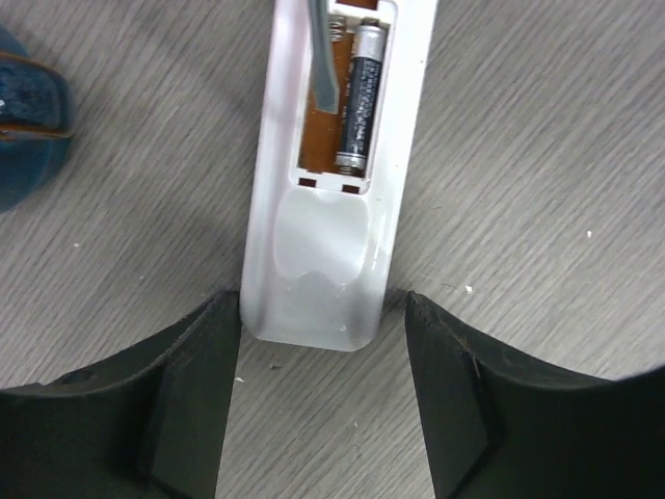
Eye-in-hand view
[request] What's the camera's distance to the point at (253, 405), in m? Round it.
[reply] That's 0.16 m.
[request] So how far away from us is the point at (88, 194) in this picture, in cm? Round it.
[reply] 14 cm, roughly.
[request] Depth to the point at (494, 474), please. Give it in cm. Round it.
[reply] 7 cm from the camera.
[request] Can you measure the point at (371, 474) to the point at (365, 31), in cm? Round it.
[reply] I get 16 cm.
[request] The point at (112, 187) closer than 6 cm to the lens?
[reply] no
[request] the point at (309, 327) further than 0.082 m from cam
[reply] yes
